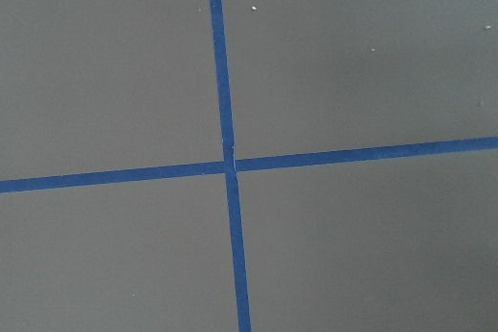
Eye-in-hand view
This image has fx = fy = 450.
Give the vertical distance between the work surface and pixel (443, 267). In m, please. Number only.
0.000
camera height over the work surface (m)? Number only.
0.364
